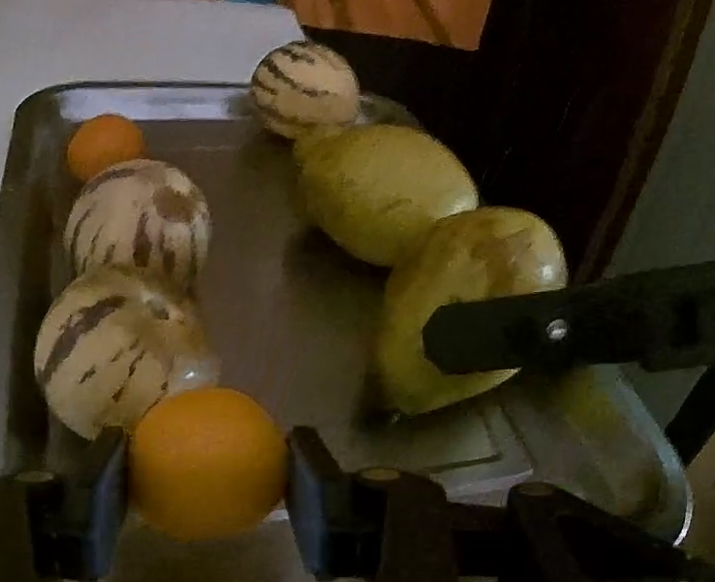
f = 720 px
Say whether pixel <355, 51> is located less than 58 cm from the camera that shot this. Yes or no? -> No.
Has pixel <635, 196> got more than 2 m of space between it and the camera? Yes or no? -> No.
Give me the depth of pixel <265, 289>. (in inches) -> I'd estimate 10.3 in.
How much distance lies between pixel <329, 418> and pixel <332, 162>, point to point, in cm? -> Looks like 9.8 cm.
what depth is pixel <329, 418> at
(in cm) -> Somewhere near 22.0 cm.
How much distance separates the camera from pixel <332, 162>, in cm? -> About 26.6 cm from the camera.
